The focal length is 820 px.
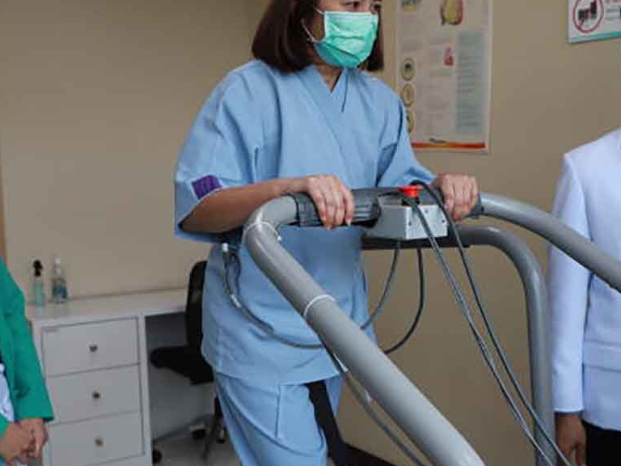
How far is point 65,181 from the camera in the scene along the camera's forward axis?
4.08m

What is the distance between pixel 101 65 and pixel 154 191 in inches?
25.6

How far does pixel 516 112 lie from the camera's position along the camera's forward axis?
113 inches

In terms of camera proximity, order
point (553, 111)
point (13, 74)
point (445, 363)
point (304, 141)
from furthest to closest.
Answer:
point (13, 74)
point (445, 363)
point (553, 111)
point (304, 141)

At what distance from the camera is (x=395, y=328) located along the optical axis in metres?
3.61

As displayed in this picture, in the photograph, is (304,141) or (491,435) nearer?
(304,141)

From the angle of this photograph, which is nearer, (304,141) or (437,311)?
(304,141)

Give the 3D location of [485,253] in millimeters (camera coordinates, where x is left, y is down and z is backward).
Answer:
(-642, 75, -2976)

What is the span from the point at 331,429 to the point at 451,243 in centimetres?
63

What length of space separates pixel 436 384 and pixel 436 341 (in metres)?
0.18

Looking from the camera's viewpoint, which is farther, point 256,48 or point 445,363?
point 445,363

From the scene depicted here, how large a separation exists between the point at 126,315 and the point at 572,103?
2122 mm

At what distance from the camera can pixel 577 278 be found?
1773 mm

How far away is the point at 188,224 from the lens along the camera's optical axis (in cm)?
153

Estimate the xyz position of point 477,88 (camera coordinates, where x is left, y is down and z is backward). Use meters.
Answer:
(-0.62, -0.53, -3.02)

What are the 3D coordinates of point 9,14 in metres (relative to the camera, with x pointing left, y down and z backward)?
(1.33, -0.97, -3.93)

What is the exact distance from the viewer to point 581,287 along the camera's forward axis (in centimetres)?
178

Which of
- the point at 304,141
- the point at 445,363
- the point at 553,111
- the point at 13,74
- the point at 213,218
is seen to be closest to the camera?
the point at 213,218

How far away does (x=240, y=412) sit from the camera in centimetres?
173

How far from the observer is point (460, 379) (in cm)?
317

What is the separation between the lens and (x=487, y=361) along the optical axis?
1031mm

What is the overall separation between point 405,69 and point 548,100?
0.82 meters

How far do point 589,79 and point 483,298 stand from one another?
0.87 m
